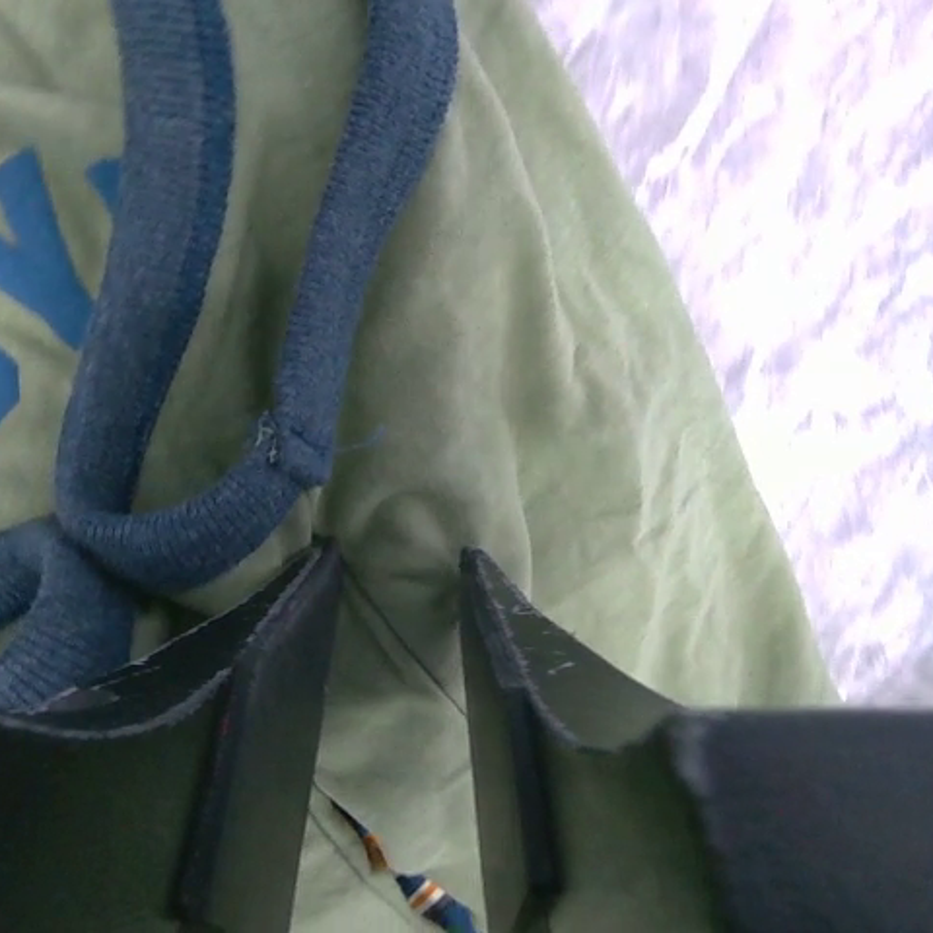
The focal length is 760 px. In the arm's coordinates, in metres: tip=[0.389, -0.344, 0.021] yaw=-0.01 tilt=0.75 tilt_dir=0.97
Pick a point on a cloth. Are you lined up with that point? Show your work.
Cloth: at (535, 418)
Going straight down, the gripper lands at: (390, 559)
Gap right in the image ≈ 0.036 m
Gap up in the image ≈ 0.024 m
Image right, in the arm's axes = (cos(yaw), sin(yaw)) = (cos(-0.01), sin(-0.01)) = (1.000, -0.010)
Image up, in the arm's axes = (-sin(yaw), cos(yaw)) = (0.010, 1.000)
Move = gap right × image right + gap up × image up = 0.036 × (1.000, -0.010) + 0.024 × (0.010, 1.000) = (0.036, 0.024) m
Target = tip + move = (0.389, -0.344) + (0.036, 0.024) = (0.425, -0.320) m
Distance to move = √(0.036² + 0.024²) = 0.043 m
Lined up (within 0.02 m)? 0.043 ≥ 0.02, so no
